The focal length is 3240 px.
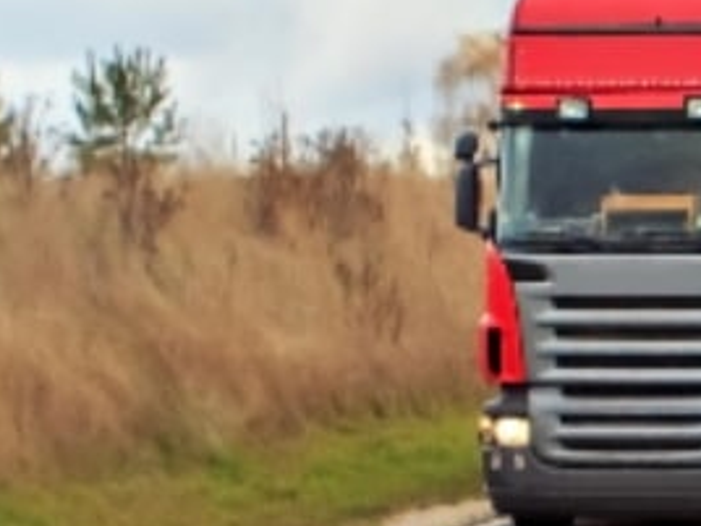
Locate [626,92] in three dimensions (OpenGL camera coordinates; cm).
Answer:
(151, 93, -1767)

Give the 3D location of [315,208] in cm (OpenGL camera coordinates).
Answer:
(-31, 49, -2864)

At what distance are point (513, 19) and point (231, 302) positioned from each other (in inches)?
269

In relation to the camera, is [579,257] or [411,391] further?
[411,391]

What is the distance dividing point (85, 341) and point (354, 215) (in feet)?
24.9

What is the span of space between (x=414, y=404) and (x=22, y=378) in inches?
213

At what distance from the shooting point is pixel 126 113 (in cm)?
2720

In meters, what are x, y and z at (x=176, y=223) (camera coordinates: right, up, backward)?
(-1.40, 0.32, -26.15)

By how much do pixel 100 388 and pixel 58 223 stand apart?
3.22 m

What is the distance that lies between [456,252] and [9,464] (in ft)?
37.2

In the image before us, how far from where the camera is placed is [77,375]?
20.8 meters

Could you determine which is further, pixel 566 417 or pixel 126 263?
pixel 126 263

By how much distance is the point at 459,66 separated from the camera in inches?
1433

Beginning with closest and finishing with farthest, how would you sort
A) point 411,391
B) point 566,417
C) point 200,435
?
point 566,417 → point 200,435 → point 411,391

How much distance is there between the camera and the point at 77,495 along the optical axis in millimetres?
19041

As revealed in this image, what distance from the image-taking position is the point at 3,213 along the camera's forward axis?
23.4 meters

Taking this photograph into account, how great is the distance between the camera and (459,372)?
26.3 m

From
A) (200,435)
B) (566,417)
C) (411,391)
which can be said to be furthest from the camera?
(411,391)

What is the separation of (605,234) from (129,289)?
6720mm

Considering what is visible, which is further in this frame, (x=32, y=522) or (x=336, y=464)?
(x=336, y=464)

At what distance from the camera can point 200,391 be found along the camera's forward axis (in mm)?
22040

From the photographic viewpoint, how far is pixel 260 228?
2771cm

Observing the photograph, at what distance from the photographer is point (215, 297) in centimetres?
2446
